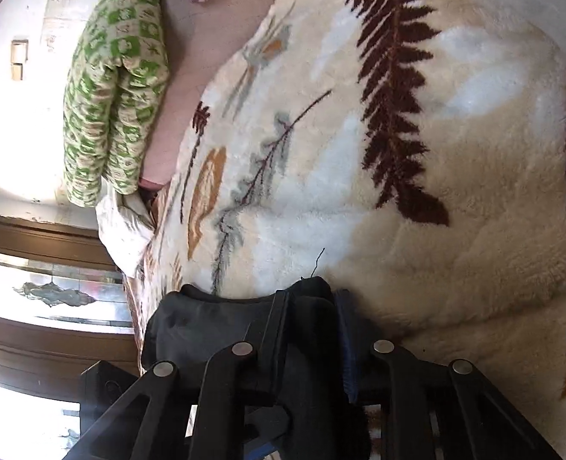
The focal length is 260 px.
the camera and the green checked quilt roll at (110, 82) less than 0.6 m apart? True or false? true
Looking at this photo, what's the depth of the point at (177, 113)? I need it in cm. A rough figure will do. 46
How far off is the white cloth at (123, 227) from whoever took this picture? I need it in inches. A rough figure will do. 26
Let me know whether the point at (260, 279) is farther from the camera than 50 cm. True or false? false
